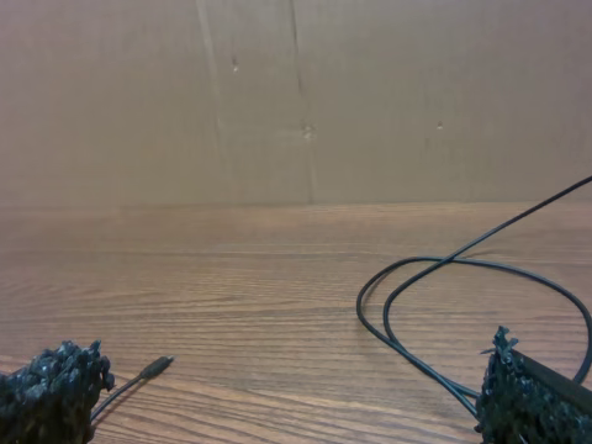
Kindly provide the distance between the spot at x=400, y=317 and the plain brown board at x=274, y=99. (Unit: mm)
About 381 millimeters
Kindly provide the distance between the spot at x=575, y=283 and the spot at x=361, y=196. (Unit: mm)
About 312 millimeters
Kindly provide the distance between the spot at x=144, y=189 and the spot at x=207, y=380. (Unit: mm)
About 489 millimeters
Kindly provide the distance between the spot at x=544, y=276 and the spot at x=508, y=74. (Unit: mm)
About 267 millimeters
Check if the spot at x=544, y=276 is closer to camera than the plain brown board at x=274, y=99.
Yep
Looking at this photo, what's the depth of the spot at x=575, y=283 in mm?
About 393 millimeters
